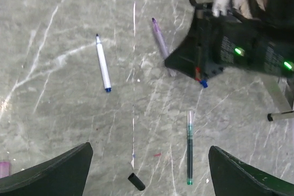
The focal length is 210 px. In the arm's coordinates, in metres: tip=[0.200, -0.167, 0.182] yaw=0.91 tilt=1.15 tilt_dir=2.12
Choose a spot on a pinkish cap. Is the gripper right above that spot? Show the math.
Pinkish cap: at (0, 168)
Spot straight below the gripper: (78, 150)
Offset right in the image ~ -0.085 m
Offset up in the image ~ -0.021 m
Image right, in the arm's axes = (cos(yaw), sin(yaw)) = (cos(0.91), sin(0.91)) = (0.614, 0.790)
Image up, in the arm's axes = (-sin(yaw), cos(yaw)) = (-0.790, 0.614)
Move = offset right * image right + offset up * image up = -0.085 * (0.614, 0.790) + (-0.021) * (-0.790, 0.614) = (-0.036, -0.080) m
Target = tip + move = (0.200, -0.167) + (-0.036, -0.080) = (0.164, -0.247) m
Distance to move = sqrt((-0.036)**2 + (-0.080)**2) = 0.088 m
Lined up (within 0.02 m)? 0.088 >= 0.02, so no
